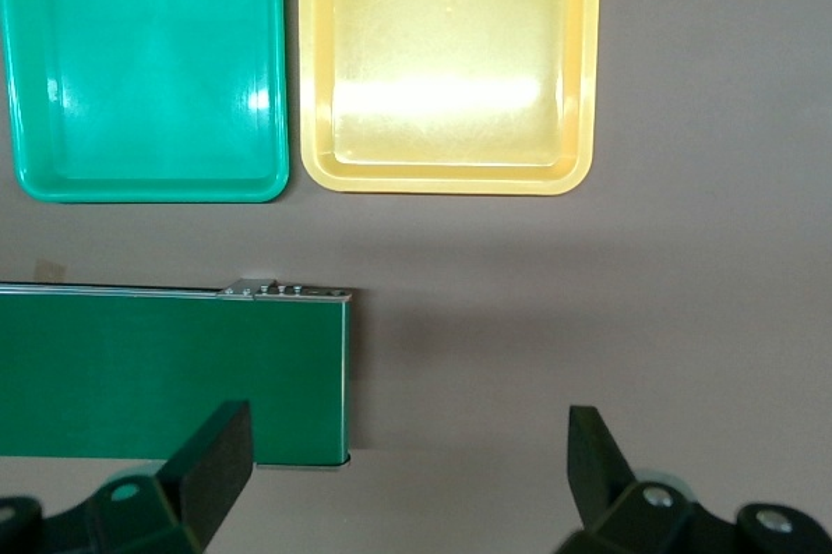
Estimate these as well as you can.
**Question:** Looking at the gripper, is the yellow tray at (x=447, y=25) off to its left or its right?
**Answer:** right

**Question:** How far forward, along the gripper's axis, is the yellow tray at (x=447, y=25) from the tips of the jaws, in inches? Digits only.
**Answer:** 14.3

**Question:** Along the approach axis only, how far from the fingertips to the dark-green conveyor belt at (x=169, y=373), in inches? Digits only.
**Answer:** 11.7

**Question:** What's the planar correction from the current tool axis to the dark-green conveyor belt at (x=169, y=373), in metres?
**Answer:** 0.231 to the left, then 0.108 down

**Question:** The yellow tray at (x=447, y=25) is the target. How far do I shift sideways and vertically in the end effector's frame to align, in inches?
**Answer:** 0.5 to the right, then 7.9 up

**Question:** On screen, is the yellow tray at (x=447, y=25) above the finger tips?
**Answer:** yes

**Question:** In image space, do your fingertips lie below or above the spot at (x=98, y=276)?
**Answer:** below

